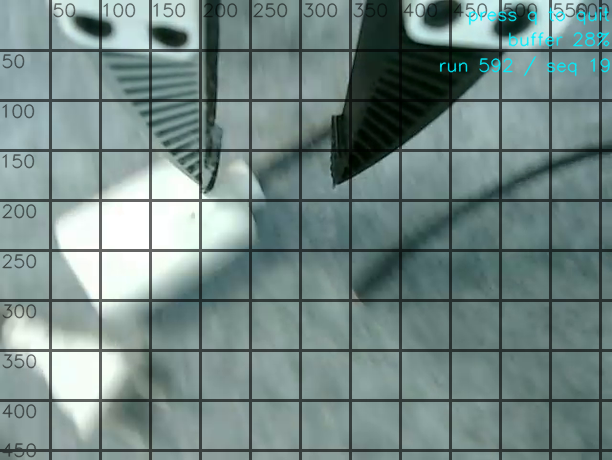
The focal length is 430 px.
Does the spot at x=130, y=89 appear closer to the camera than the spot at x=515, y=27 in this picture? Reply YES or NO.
NO
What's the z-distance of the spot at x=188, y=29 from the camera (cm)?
Roughly 8.0cm
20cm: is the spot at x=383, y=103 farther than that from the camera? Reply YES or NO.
NO
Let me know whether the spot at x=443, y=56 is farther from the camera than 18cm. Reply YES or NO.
NO
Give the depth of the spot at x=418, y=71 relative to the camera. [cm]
Roughly 8.6cm
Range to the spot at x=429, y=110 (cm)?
Roughly 9.7cm
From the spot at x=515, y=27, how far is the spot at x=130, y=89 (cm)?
Roughly 7.9cm
